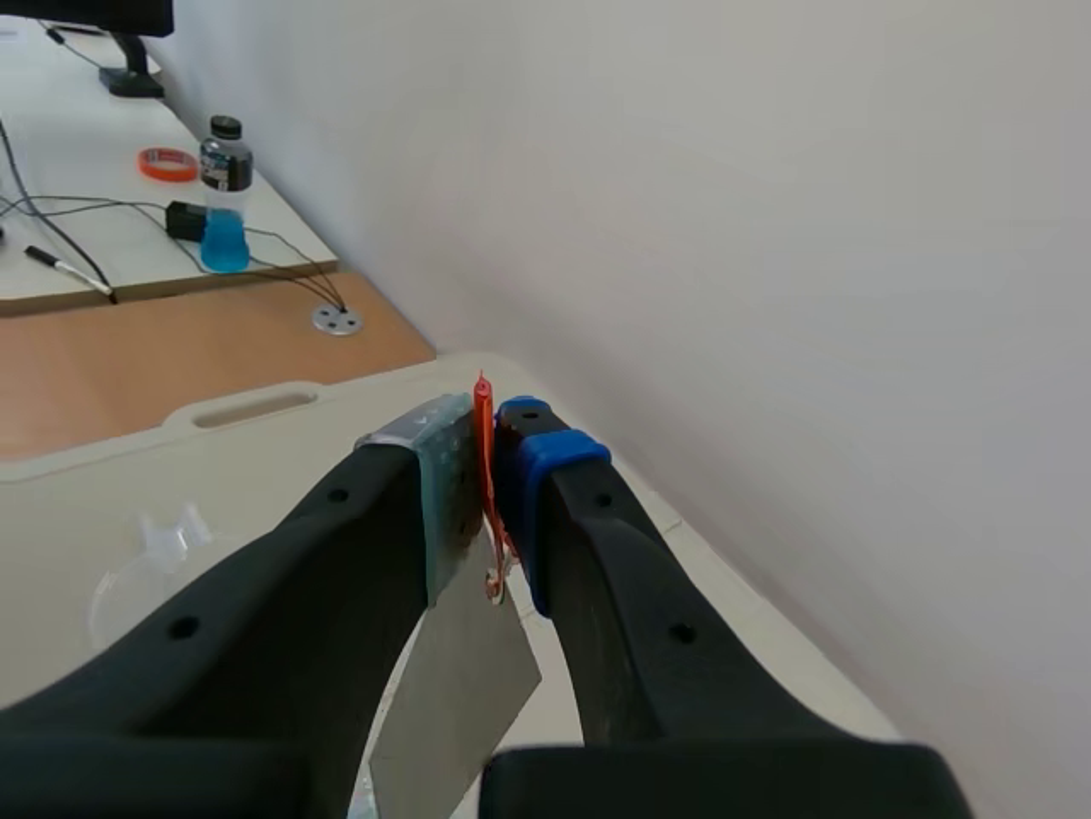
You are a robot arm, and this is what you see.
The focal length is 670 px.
- How far back from the lens is the blue solution? Tell me briefly.
- The depth of the blue solution is 1016 mm.
